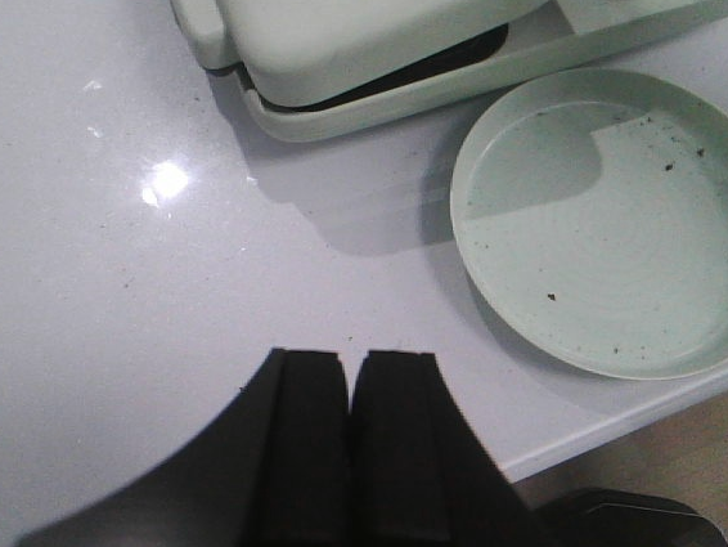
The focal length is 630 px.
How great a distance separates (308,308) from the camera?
0.345 m

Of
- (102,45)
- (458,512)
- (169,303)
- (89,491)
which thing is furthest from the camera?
(102,45)

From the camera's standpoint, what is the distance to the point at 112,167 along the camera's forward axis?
369mm

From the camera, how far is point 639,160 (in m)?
0.375

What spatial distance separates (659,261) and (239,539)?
340 mm

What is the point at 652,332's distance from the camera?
1.119 ft

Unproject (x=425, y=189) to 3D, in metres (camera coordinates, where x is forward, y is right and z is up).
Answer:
(0.371, 0.036, 0.049)

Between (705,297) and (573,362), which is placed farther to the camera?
(705,297)

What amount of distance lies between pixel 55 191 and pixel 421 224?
0.212 metres

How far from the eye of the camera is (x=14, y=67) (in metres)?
0.390

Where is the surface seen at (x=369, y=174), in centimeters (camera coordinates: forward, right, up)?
(37.3, 0.3, 5.9)

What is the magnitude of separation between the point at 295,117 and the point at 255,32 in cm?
4.7

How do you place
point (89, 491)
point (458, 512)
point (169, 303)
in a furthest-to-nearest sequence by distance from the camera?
1. point (169, 303)
2. point (89, 491)
3. point (458, 512)

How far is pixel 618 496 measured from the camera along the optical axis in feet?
3.424

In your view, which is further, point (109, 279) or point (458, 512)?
point (109, 279)

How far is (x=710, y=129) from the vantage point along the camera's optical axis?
375 mm

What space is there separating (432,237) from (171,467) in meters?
0.295

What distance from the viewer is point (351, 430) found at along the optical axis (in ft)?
0.319

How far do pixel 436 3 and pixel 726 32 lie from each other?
0.243 meters

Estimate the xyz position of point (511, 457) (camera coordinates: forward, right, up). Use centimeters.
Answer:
(32.4, 7.4, -9.3)

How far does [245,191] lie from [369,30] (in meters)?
0.127

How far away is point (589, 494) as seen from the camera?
1.046 metres
